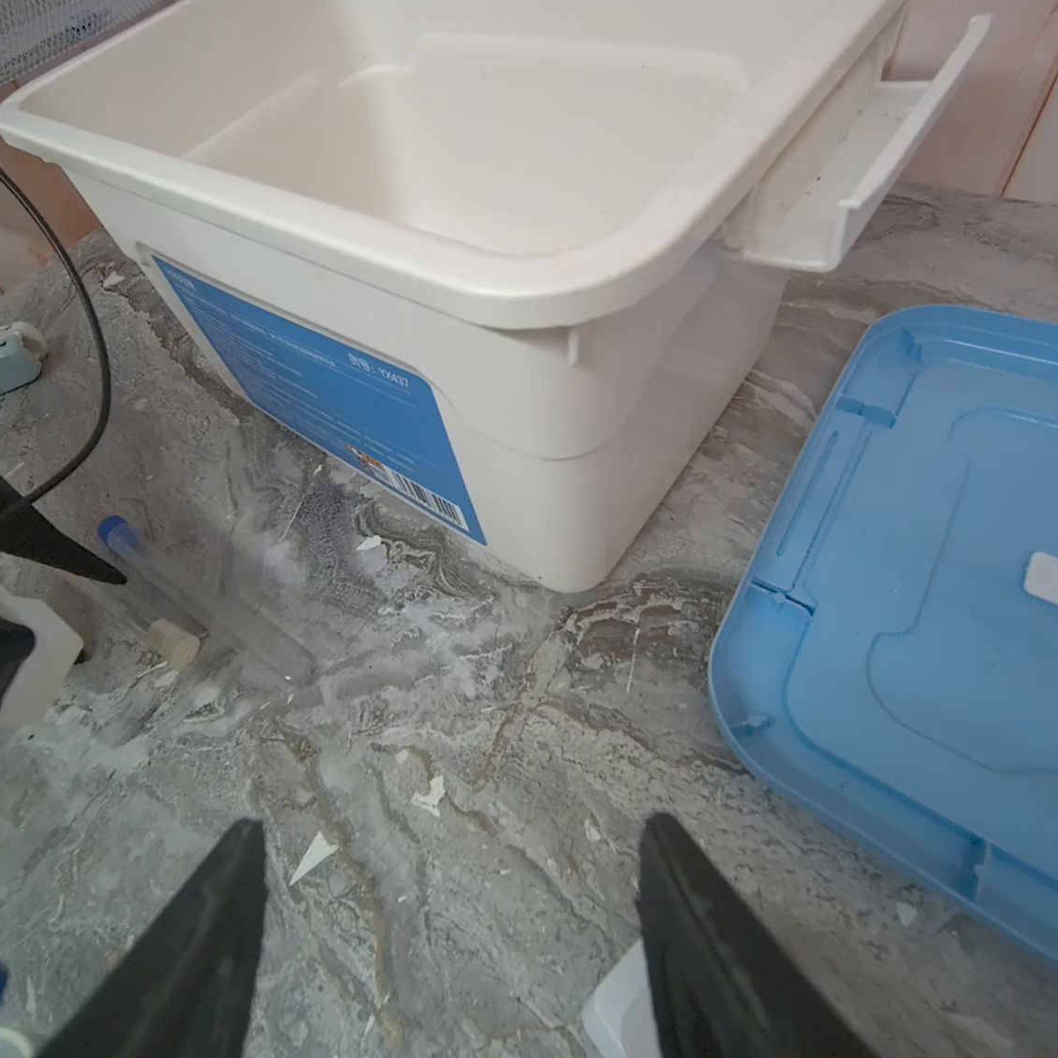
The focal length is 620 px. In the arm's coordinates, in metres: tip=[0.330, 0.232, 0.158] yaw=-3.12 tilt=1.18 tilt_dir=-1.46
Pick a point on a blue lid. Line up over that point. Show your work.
Blue lid: at (1048, 658)
Spot straight below the gripper: (537, 958)
Gap right in the picture ≈ 0.187 m
Gap up in the picture ≈ 0.076 m
Picture right, in the arm's axes = (cos(yaw), sin(yaw)) = (cos(-3.12), sin(-3.12)) = (-1.000, -0.022)
Picture up, in the arm's axes = (-sin(yaw), cos(yaw)) = (0.022, -1.000)
Move = gap right · picture right + gap up · picture up = 0.187 · (-1.000, -0.022) + 0.076 · (0.022, -1.000) = (-0.185, -0.080) m
New position = tip + move = (0.330, 0.232) + (-0.185, -0.080) = (0.145, 0.152) m
Length of the move = √((-0.185)² + (-0.080)²) = 0.202 m
Already lined up (within 0.02 m)? 0.202 ≥ 0.02, so no
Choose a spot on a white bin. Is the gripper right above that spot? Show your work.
White bin: at (465, 181)
Spot straight below the gripper: (537, 958)
Gap right in the picture ≈ -0.004 m
Gap up in the picture ≈ 0.390 m
Picture right, in the arm's axes = (cos(yaw), sin(yaw)) = (cos(-3.12), sin(-3.12)) = (-1.000, -0.022)
Picture up, in the arm's axes = (-sin(yaw), cos(yaw)) = (0.022, -1.000)
Move = gap right · picture right + gap up · picture up = -0.004 · (-1.000, -0.022) + 0.390 · (0.022, -1.000) = (0.013, -0.390) m
New position = tip + move = (0.330, 0.232) + (0.013, -0.390) = (0.343, -0.158) m
Length of the move = √(0.013² + (-0.390)²) = 0.390 m
Lined up (within 0.02 m)? 0.390 ≥ 0.02, so no
